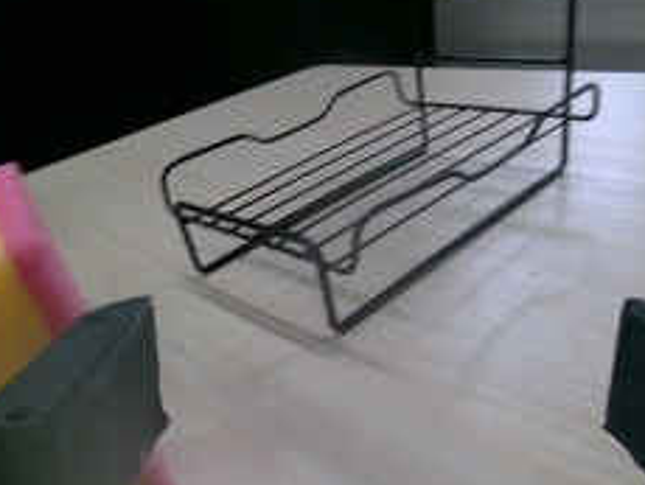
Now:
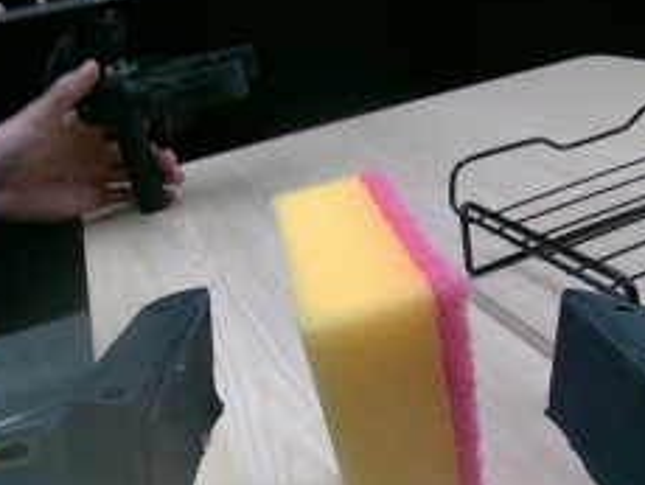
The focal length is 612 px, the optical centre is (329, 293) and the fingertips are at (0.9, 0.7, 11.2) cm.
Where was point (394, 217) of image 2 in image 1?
out of view
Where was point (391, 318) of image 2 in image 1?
out of view
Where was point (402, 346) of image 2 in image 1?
out of view
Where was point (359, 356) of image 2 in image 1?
out of view
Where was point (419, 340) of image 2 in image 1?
[4, 304]
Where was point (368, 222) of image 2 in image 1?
out of view
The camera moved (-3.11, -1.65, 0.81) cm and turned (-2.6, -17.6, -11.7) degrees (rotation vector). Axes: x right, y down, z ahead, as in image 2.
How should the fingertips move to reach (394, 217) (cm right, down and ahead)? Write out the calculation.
In image 1: out of view, so can't triangulate
Depth by eye: about 12.1 cm
Right of the camera = (x - centre x) * depth / focal length = (394 - 329) * 12.1 / 612 = 1.3 cm
Down from the camera = (y - centre y) * depth / focal length = (217 - 293) * 12.1 / 612 = -1.5 cm
From the fingertips = (right, down, depth) - fingertips = (1.3, -1.5, 12.1) - (0.9, 0.7, 11.2) = (0.4, -2.2, 0.9) cm
Between the fingers? maybe
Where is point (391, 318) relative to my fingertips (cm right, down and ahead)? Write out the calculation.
In image 1: out of view, so can't triangulate
Depth by eye: about 8.7 cm
Right of the camera = (x - centre x) * depth / focal length = (391 - 329) * 8.7 / 612 = 0.9 cm
Down from the camera = (y - centre y) * depth / focal length = (318 - 293) * 8.7 / 612 = 0.4 cm
From the fingertips = (right, down, depth) - fingertips = (0.9, 0.4, 8.7) - (0.9, 0.7, 11.2) = (0.0, -0.3, -2.5) cm
Between the fingers? maybe
